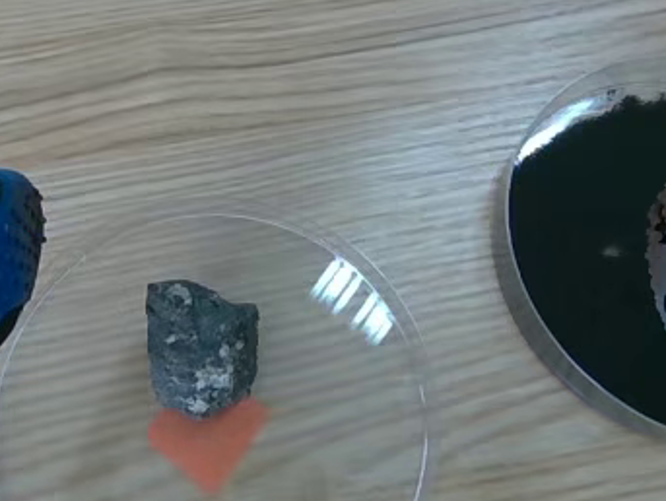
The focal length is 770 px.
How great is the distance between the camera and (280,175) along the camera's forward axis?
0.613 feet

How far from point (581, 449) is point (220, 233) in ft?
0.307

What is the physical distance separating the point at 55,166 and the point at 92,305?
3.7cm

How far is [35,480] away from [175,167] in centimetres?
7.7

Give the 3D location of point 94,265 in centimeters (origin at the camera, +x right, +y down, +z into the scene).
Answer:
(-5.6, 0.3, 17.5)

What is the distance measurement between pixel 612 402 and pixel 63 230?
0.130 m

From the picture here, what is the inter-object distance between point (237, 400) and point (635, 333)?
0.296 feet

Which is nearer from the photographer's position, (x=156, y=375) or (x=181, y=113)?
(x=156, y=375)

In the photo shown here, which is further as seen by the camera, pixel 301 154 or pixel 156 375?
pixel 301 154

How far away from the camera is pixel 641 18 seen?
0.211m

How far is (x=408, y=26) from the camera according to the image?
0.670 ft

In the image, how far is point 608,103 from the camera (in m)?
0.200

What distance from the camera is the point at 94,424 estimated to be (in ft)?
0.537

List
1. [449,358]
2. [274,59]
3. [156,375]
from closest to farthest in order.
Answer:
[156,375]
[449,358]
[274,59]

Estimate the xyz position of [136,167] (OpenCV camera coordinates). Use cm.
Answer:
(-4.8, -2.0, 18.4)

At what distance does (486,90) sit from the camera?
0.200m

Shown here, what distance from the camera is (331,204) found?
0.608ft

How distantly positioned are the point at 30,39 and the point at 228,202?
0.071 meters

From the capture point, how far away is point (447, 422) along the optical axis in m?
0.171

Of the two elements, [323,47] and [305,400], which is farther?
[323,47]

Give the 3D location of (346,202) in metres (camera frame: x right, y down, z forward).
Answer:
(0.003, -0.012, 0.186)

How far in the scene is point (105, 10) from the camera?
198 millimetres

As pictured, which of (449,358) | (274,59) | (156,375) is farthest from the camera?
(274,59)
